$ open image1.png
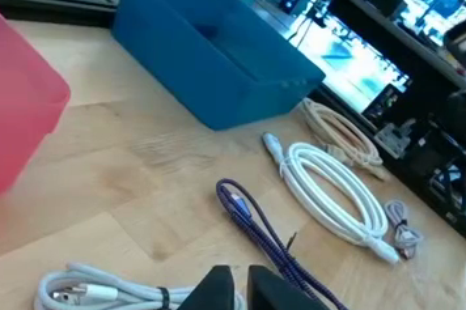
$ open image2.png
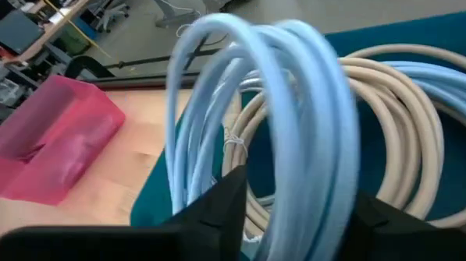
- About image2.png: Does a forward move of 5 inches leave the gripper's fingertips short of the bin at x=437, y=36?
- No.
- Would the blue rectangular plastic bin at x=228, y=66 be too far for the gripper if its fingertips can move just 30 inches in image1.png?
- No.
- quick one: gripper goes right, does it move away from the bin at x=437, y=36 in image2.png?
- No.
